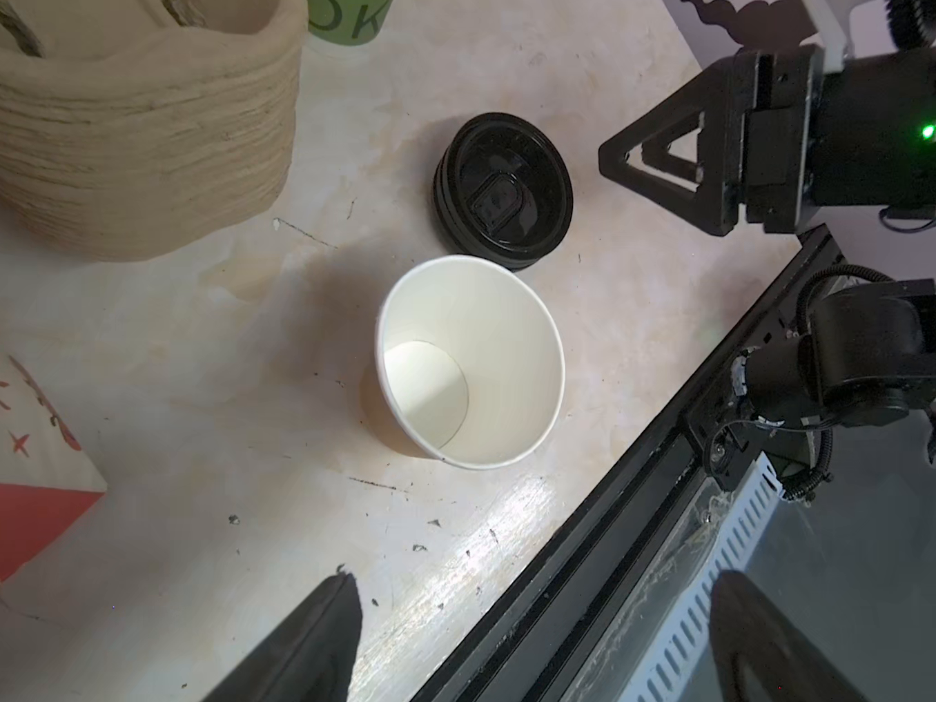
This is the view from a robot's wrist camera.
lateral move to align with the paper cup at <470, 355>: Left: 3.4 cm.
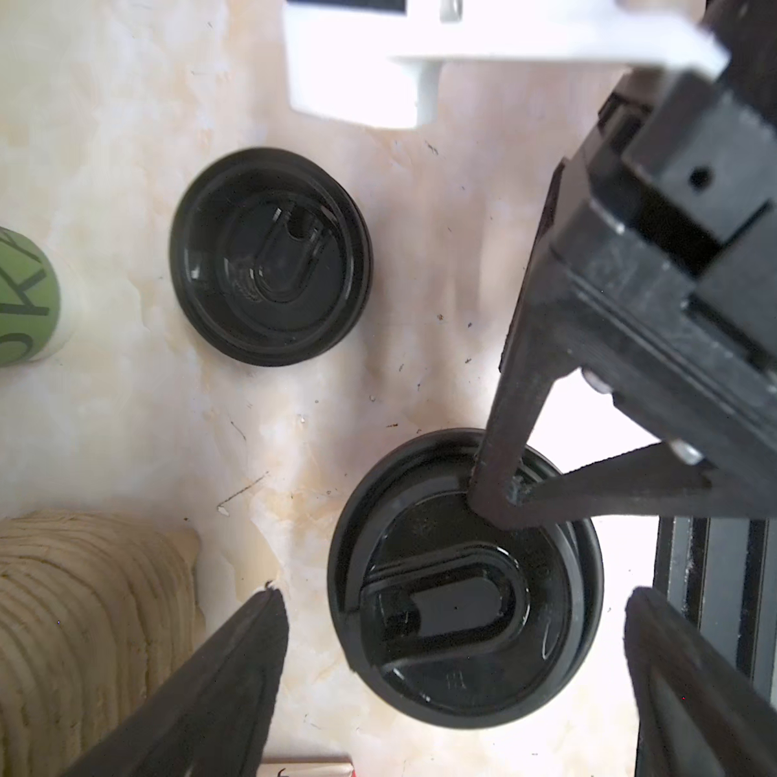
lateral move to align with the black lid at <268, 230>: Left: 8.8 cm.
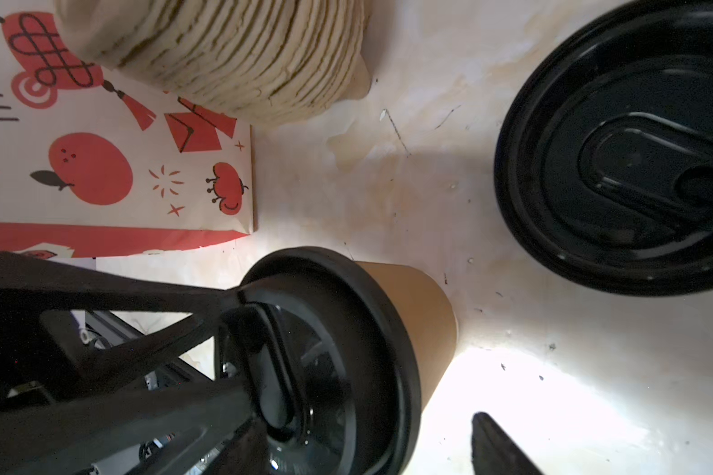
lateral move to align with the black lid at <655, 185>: Right: 10.2 cm.
